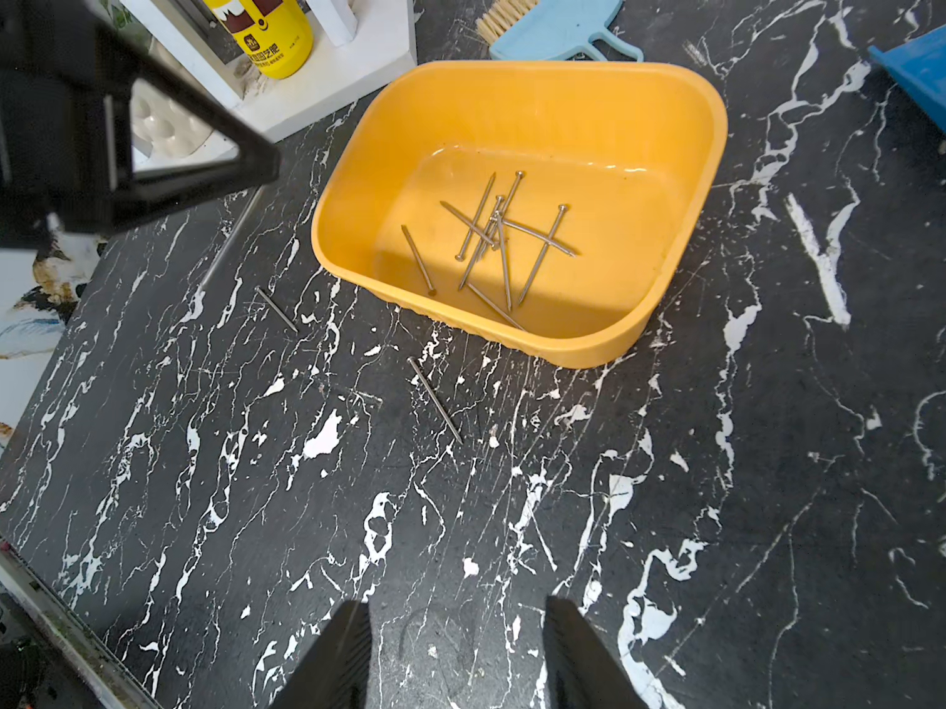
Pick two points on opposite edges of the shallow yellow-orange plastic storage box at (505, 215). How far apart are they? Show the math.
Real size ≈ 17.0 cm
Opposite edges: (463, 329), (564, 62)
Size in the image = sqrt((564 - 463)^2 + (329 - 62)^2) = 285 px
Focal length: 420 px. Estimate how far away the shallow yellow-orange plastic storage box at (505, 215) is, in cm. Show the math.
Distance = focal length * real size / size in the image = 420 * 17.0 / 285 = 25.1 cm
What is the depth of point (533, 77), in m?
0.273
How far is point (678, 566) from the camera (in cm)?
22.0
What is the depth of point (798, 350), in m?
0.227
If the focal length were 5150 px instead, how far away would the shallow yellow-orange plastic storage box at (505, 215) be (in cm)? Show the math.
Distance = focal length * real size / size in the image = 5150 * 17.0 / 285 = 307.2 cm
